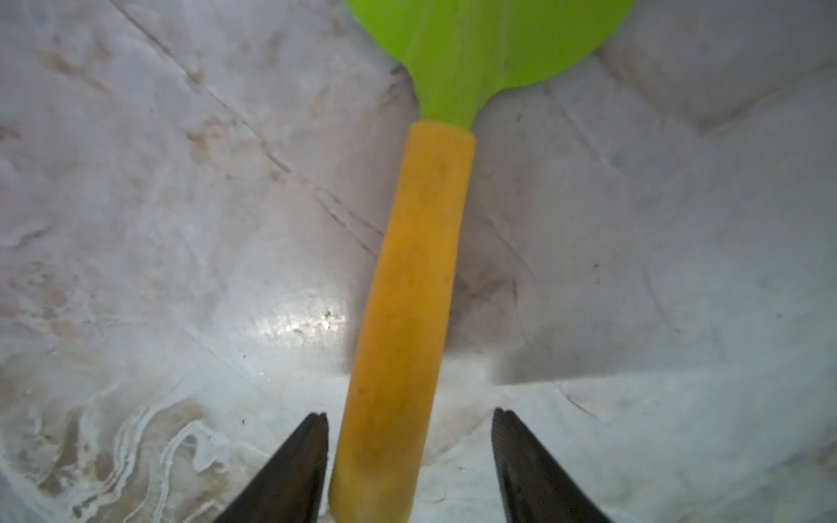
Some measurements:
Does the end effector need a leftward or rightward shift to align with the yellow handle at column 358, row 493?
From what I can see, left.
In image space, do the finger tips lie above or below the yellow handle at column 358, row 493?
The finger tips appear above the yellow handle at column 358, row 493 in the photo.
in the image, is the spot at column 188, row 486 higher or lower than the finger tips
In the image, the spot at column 188, row 486 appears lower than the finger tips.
